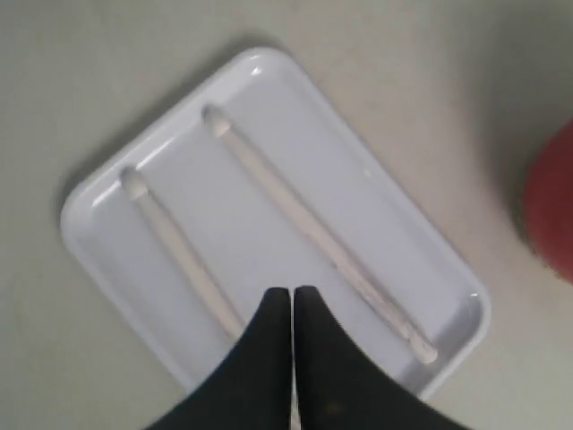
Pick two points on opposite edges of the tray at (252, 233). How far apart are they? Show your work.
Real size ≈ 20.5 cm
Edges: (160, 360), (384, 170)
Size in pixels = sqrt((384 - 160)^2 + (360 - 170)^2) = 294 px
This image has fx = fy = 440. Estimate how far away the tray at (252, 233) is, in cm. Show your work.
Distance from the camera = focal length * real size / size in pixels = 440 * 20.5 / 294 = 30.7 cm
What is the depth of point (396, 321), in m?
0.32
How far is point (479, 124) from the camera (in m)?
0.34
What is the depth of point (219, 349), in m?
0.30
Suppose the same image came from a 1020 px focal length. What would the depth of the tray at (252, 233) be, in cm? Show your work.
Distance from the camera = focal length * real size / size in pixels = 1020 * 20.5 / 294 = 71.1 cm
